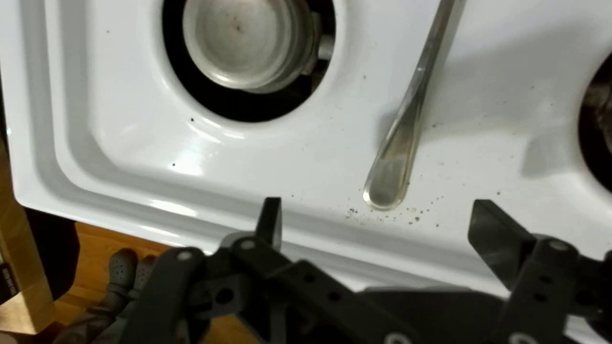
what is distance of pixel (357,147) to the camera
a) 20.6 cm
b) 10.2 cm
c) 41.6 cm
a
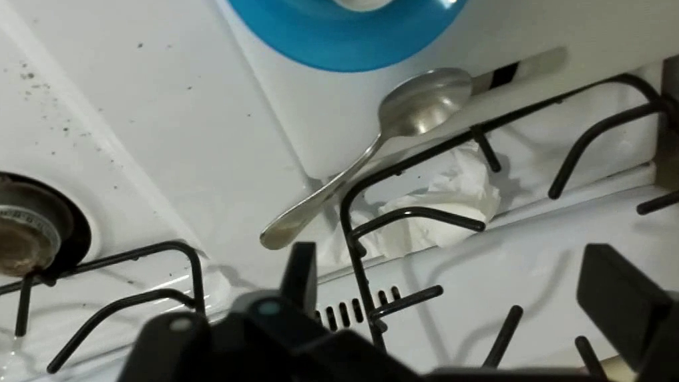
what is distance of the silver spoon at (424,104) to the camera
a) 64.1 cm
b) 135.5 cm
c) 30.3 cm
c
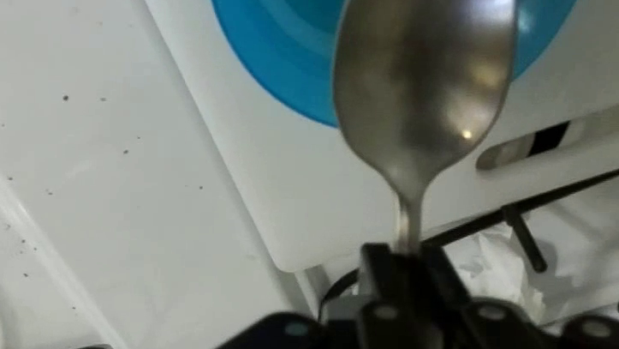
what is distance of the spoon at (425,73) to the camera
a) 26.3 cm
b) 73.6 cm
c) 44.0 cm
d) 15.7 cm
d
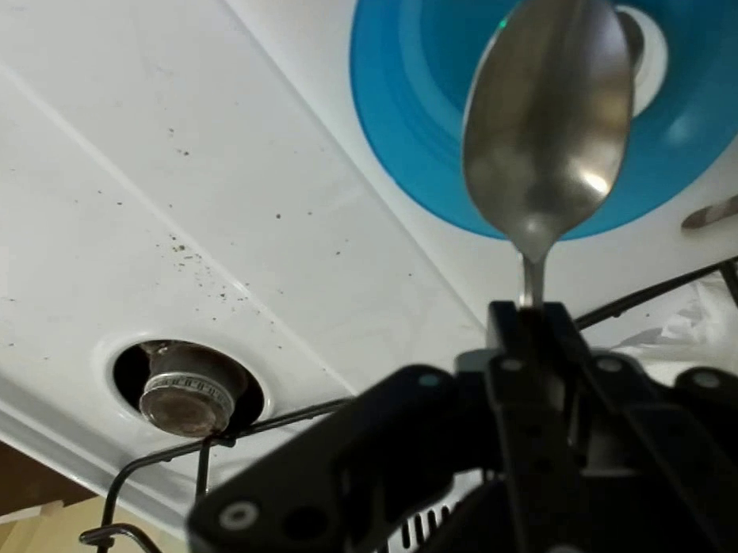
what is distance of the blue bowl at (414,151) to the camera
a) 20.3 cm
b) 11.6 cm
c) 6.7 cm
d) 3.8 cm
a
